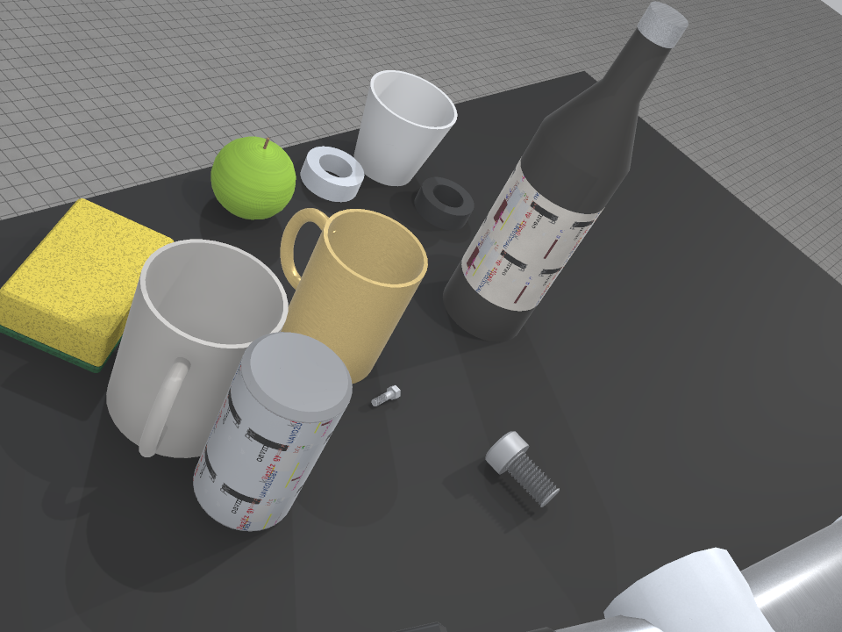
the mug located at x=156, y=350 vs the bolt located at x=386, y=396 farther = the bolt
pixel x=337, y=214 distance to camera = 689mm
pixel x=27, y=173 or pixel x=73, y=219 in front = pixel x=73, y=219
pixel x=503, y=222 or the sponge located at x=79, y=285 farther away = pixel x=503, y=222
distance the sponge located at x=79, y=285 to the mug located at x=156, y=350 = 111mm
